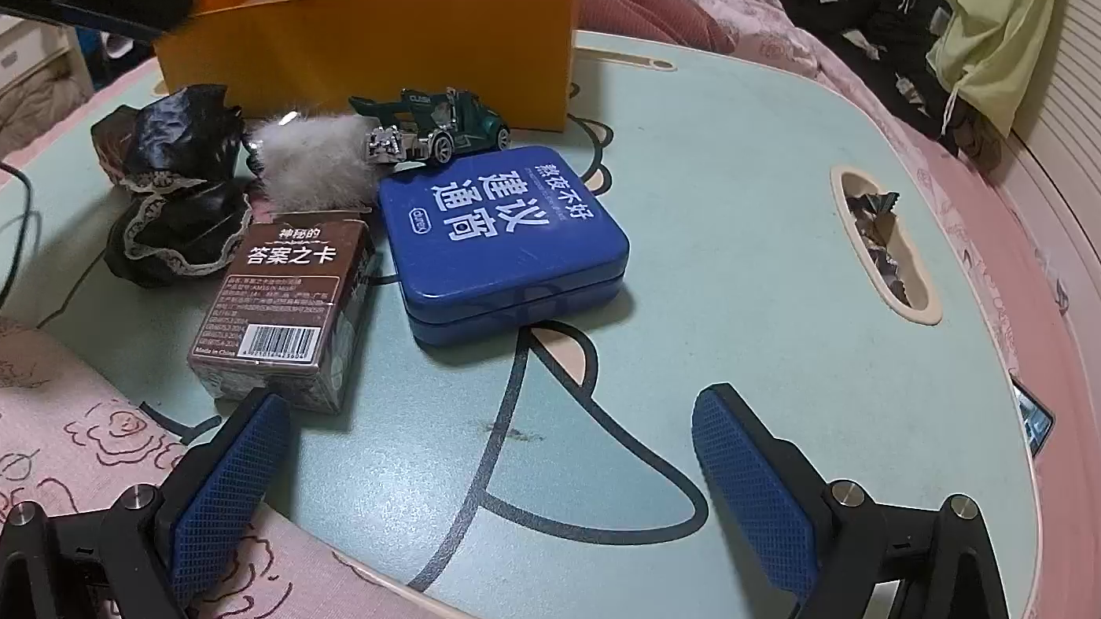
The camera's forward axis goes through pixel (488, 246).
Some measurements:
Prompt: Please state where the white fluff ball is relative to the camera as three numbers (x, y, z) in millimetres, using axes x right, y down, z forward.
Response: (-55, -27, 147)

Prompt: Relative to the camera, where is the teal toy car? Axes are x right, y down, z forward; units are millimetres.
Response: (-19, -43, 165)

